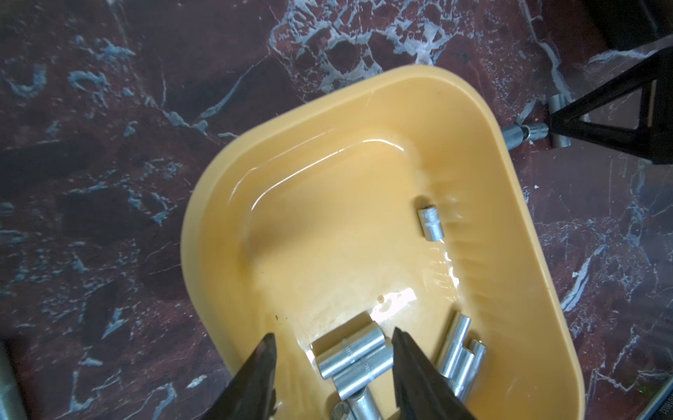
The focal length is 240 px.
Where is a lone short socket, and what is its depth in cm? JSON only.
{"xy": [432, 224], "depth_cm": 17.7}
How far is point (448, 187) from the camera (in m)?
0.171
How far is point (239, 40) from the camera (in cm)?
15.2
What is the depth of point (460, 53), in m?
0.201
